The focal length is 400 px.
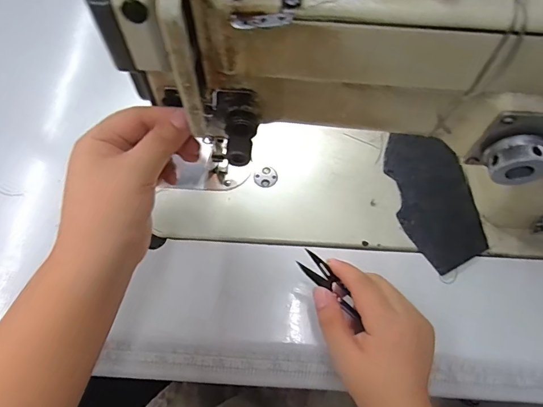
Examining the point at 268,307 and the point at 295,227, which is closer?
the point at 268,307

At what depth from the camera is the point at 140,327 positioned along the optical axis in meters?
0.363

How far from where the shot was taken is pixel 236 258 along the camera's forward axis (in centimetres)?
37.4

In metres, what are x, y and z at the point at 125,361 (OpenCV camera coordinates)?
(-0.129, 0.140, 0.357)

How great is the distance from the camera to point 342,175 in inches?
16.64

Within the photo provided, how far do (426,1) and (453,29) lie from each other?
0.78 inches

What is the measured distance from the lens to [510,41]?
208 millimetres

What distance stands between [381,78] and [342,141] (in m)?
0.195

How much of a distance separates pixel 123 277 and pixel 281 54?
171 mm

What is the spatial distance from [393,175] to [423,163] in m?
0.036

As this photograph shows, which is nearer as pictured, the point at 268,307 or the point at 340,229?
the point at 268,307

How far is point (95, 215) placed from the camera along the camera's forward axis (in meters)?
0.244

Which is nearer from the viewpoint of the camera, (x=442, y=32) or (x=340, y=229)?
(x=442, y=32)

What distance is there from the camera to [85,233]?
243 mm

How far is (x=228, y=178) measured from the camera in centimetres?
41.8

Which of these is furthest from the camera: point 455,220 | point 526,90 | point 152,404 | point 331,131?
point 152,404

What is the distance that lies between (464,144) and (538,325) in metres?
0.188

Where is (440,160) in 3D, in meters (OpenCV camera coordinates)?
(0.180, -0.046, 0.428)

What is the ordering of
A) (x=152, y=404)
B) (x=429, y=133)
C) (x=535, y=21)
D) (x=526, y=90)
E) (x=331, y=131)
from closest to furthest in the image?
1. (x=535, y=21)
2. (x=526, y=90)
3. (x=429, y=133)
4. (x=331, y=131)
5. (x=152, y=404)

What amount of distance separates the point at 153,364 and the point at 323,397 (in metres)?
0.228

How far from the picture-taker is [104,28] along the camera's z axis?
0.222 meters

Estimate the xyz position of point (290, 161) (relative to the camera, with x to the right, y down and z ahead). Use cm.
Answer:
(2.1, -4.4, 42.8)

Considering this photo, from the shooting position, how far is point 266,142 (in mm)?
432
